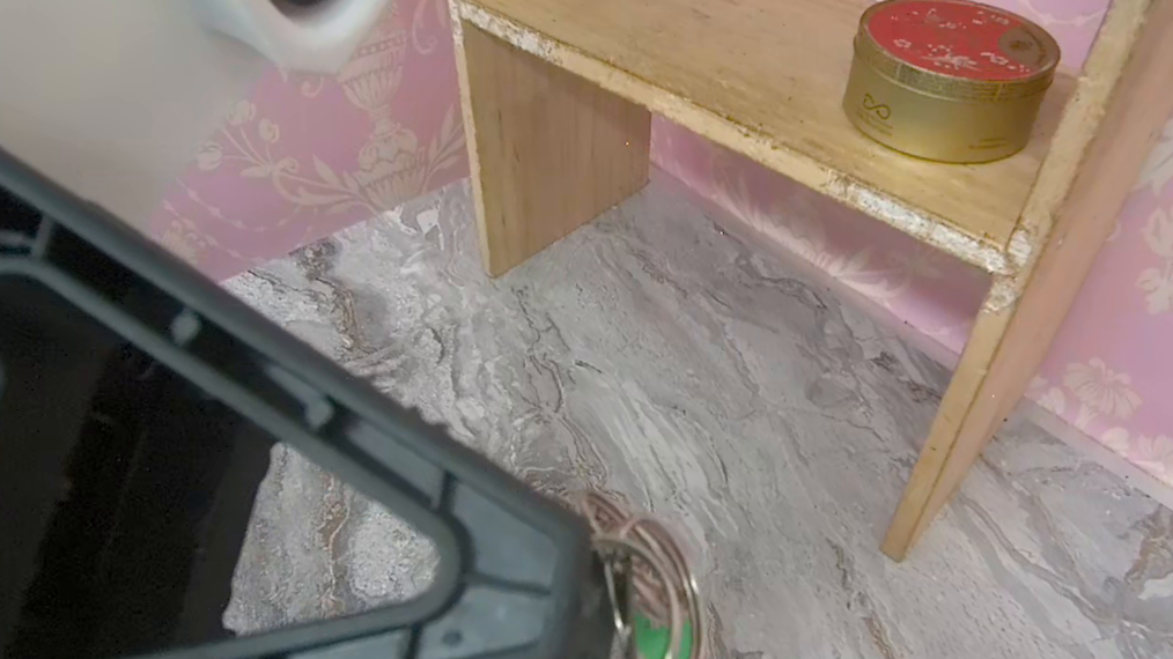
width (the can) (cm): 9
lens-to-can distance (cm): 37
